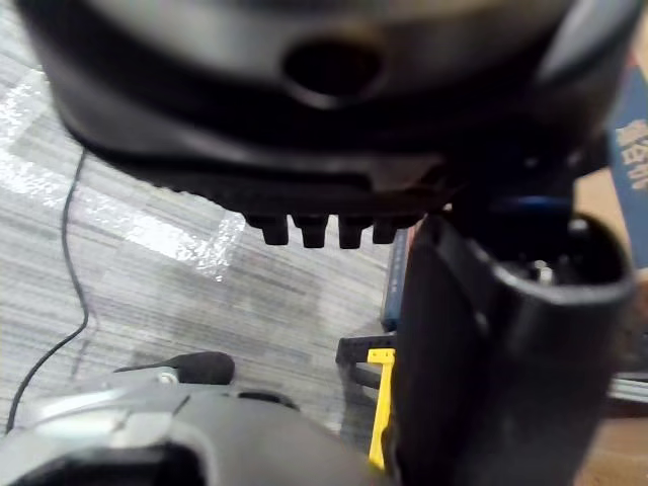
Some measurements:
Depth reading at the spot at pixel 627,163?
1. 197 mm
2. 410 mm
3. 856 mm
2
In terms of distance from the camera, does the spot at pixel 266,255 exceed the spot at pixel 165,33?
1. Yes
2. No
1
So is the spot at pixel 298,335 further from the camera than 930 mm, would you say?
1. No
2. Yes
1
Estimate the camera's range to the spot at pixel 6,103.
1. 172 mm
2. 297 mm
3. 892 mm
4. 515 mm
4
Now determine: the spot at pixel 60,292 or the spot at pixel 189,458, which is farther from the camera?
1. the spot at pixel 189,458
2. the spot at pixel 60,292
2
